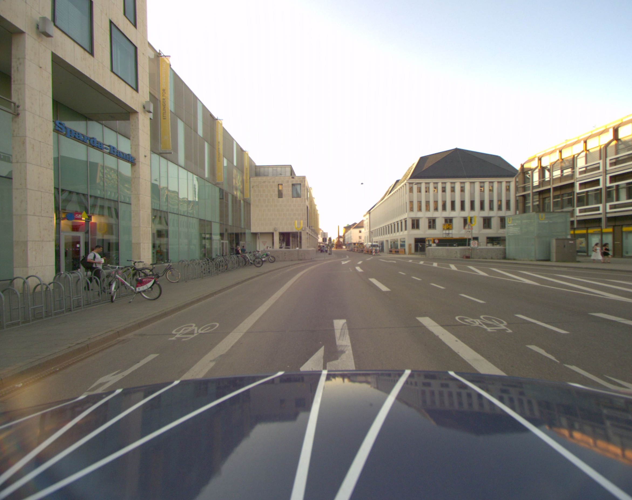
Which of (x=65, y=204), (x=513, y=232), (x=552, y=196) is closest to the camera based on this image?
(x=65, y=204)

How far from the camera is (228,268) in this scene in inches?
590

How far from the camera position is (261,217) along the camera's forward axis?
4403cm

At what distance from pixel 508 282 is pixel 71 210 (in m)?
21.5

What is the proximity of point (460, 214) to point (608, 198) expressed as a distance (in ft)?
60.6

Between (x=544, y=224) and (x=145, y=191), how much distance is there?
29194mm

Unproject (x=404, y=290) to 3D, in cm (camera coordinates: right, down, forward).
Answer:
(301, 138, 823)

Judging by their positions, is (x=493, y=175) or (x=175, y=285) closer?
(x=175, y=285)

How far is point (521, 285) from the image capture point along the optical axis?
8.30 m

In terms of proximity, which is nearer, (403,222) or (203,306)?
(203,306)

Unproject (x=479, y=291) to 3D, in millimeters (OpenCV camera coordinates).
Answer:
(5092, 1295, 7451)

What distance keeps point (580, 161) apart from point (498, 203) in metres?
14.5

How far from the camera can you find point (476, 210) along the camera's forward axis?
4219 cm

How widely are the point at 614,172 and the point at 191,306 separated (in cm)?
3597

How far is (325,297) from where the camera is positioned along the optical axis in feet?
25.5

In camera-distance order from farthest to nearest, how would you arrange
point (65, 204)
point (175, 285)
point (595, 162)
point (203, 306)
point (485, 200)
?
point (485, 200) → point (595, 162) → point (65, 204) → point (175, 285) → point (203, 306)

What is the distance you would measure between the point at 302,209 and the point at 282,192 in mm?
4650

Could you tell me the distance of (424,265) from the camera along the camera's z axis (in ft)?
55.6

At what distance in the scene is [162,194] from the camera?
68.4 feet

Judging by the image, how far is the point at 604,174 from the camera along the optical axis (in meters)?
22.0

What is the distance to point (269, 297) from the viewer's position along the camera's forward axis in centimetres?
822

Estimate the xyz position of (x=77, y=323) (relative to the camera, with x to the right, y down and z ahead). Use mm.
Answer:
(-5425, 1659, 5837)

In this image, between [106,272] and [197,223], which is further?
[197,223]
